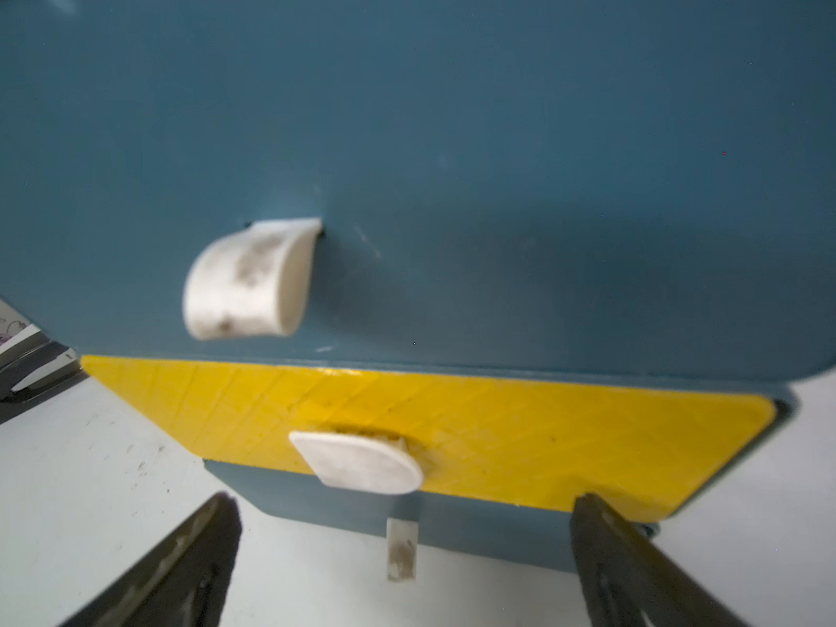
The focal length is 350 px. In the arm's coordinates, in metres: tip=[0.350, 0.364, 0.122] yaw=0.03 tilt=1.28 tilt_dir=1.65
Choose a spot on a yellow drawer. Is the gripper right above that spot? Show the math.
Yellow drawer: pixel (517, 428)
Going straight down, the gripper lands at: (437, 598)
Error right in the image ≈ 0.032 m
Error up in the image ≈ 0.010 m
Image right, in the arm's axes = (cos(yaw), sin(yaw)) = (cos(0.03), sin(0.03)) = (1.000, 0.030)
Image up, in the arm's axes = (-sin(yaw), cos(yaw)) = (-0.030, 1.000)
Move = error right × image right + error up × image up = 0.032 × (1.000, 0.030) + 0.010 × (-0.030, 1.000) = (0.032, 0.011) m
Goal = tip + move = (0.350, 0.364) + (0.032, 0.011) = (0.382, 0.375) m
Distance to move = √(0.032² + 0.011²) = 0.034 m
Lined up (within 0.02 m)? 0.034 ≥ 0.02, so no
